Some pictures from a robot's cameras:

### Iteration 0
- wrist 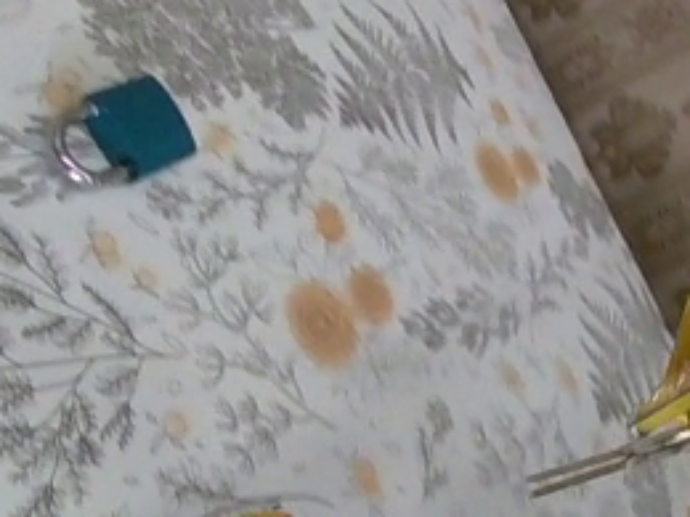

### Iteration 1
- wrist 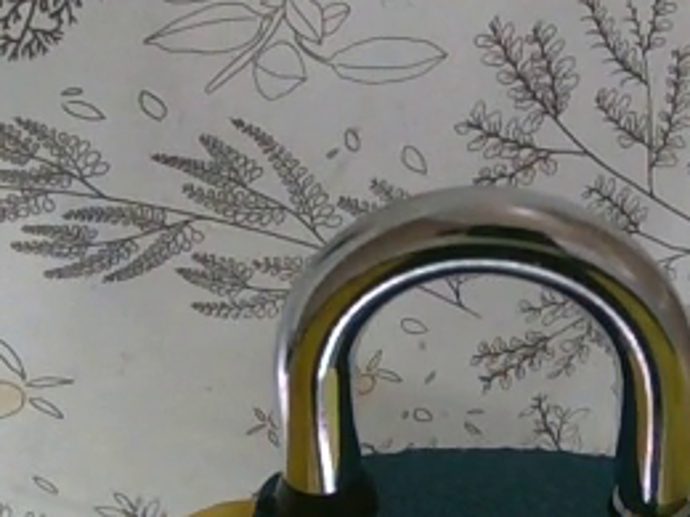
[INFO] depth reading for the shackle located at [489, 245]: 73mm
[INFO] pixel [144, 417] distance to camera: 196mm

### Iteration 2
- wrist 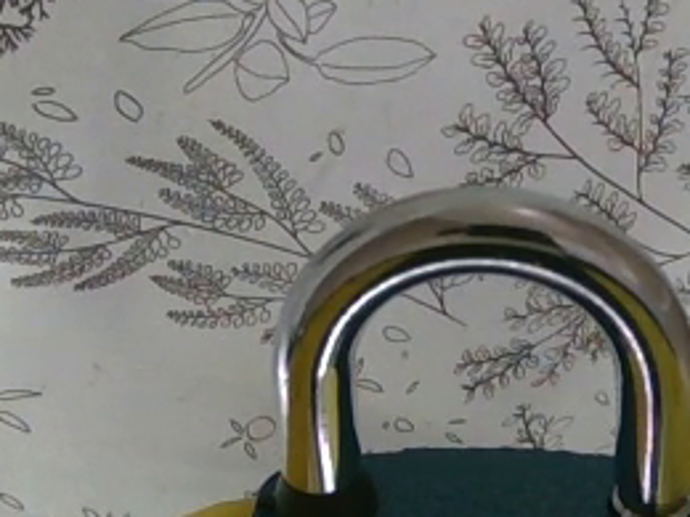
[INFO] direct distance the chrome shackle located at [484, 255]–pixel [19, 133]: 100mm

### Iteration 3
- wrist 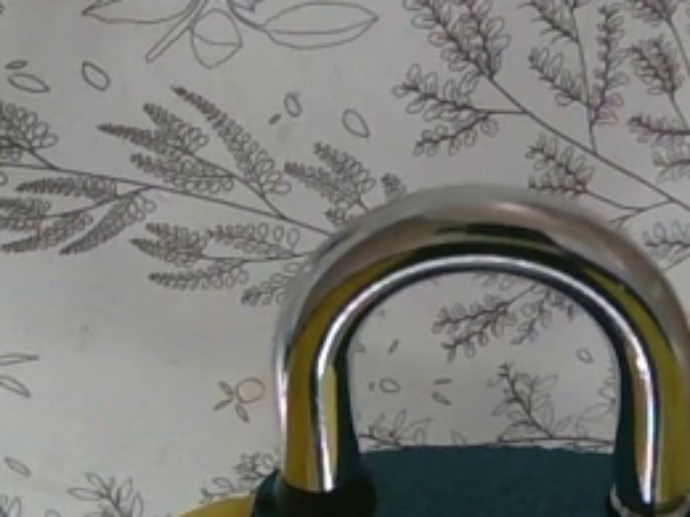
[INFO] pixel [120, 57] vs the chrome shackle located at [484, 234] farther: Pixel [120, 57]
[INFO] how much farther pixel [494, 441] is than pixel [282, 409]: 162mm
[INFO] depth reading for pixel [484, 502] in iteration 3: 84mm
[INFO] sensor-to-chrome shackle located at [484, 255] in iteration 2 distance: 74mm

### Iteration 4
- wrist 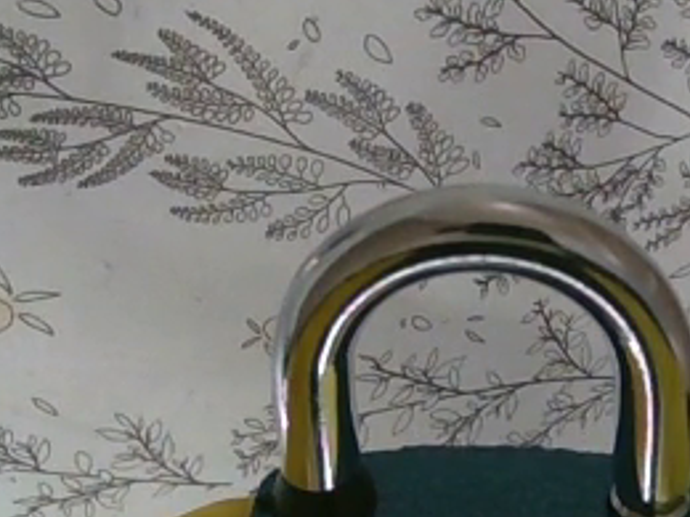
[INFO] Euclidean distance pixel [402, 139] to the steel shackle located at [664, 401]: 127mm
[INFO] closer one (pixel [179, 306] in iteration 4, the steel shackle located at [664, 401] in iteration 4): The steel shackle located at [664, 401] in iteration 4
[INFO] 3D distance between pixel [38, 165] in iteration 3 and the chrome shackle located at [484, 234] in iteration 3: 124mm
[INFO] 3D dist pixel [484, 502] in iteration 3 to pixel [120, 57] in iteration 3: 115mm
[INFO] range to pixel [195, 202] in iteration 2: 171mm
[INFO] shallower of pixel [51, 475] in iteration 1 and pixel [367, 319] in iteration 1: Pixel [367, 319] in iteration 1
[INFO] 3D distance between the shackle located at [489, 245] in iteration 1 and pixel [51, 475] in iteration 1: 143mm
